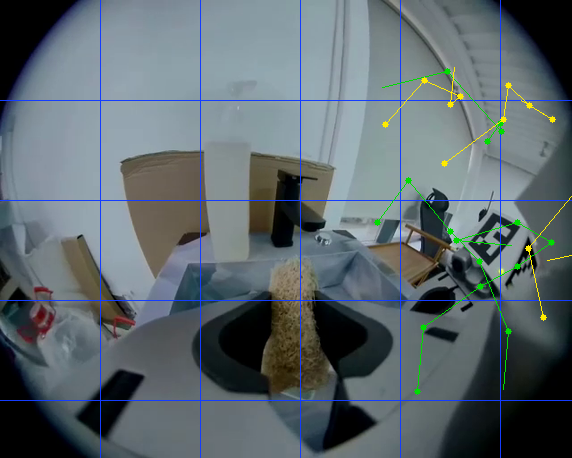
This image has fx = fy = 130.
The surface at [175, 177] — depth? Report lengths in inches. 10.4 in.
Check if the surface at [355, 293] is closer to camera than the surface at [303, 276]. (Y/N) N.
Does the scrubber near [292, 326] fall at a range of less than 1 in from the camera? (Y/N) N.
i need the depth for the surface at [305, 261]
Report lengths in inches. 4.1 in.
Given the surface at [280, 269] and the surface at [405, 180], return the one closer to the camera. The surface at [280, 269].
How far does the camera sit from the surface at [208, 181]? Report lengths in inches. 6.9 in.
